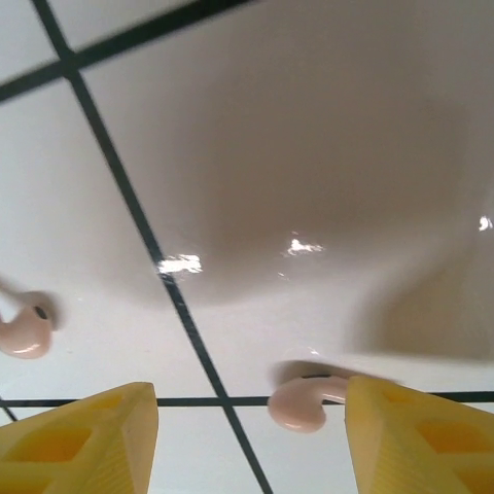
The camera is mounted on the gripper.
> Express the white floor tile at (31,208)'s location in a fingertip-centered frame whose axes match the camera (x forward, y left, z up). Units: centimetres.
1.3, 5.7, 4.6
> I'm trying to figure out where the earbud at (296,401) is compared to the tips of the gripper fingers. Can you give me x, y, z in centimetres? The axes follow the camera: x forward, y left, z up.
1.5, -1.3, -0.6
